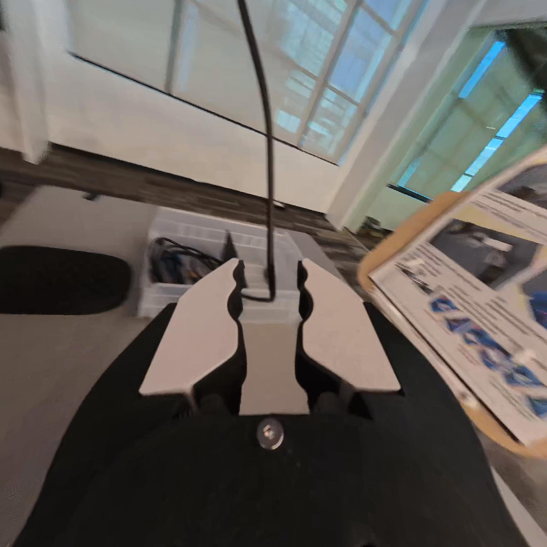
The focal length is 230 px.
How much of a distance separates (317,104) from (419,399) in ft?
11.013

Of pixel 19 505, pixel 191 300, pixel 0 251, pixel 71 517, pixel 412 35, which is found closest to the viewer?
pixel 71 517

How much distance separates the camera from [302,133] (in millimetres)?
2847

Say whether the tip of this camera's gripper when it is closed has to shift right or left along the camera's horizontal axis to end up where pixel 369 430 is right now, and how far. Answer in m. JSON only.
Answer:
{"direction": "right", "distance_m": 0.022}

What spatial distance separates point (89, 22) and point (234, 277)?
2902mm

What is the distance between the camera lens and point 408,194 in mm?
4129

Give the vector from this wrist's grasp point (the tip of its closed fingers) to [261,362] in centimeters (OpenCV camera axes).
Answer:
(-1.8, 15.4, 23.5)

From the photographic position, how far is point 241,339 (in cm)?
7.8

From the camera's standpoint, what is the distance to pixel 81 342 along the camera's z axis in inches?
11.83

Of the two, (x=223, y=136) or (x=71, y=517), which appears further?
(x=223, y=136)

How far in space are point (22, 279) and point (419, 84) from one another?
145.96 inches

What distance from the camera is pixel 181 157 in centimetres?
251.4

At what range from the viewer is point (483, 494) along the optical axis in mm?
45

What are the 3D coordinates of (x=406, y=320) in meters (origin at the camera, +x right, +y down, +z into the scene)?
(0.217, 0.077, 0.374)

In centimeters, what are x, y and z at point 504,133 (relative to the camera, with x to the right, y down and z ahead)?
(403.3, -245.1, 400.9)

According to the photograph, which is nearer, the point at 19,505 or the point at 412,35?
the point at 19,505

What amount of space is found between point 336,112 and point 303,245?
112.90 inches

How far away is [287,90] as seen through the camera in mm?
2503

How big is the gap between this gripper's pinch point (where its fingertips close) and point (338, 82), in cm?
338.5

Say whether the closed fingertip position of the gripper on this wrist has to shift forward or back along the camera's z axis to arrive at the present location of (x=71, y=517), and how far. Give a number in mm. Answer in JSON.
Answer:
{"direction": "back", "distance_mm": 106}

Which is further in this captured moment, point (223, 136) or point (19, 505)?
point (223, 136)

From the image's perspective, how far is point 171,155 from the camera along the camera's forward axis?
2474mm

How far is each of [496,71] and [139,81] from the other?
459.1 cm

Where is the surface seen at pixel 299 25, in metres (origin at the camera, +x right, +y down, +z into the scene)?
(0.246, -2.371, 2.194)

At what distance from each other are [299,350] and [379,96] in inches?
146.77

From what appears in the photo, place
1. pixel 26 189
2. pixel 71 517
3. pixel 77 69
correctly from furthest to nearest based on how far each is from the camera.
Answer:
pixel 77 69 > pixel 26 189 > pixel 71 517

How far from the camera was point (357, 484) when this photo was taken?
0.141 feet
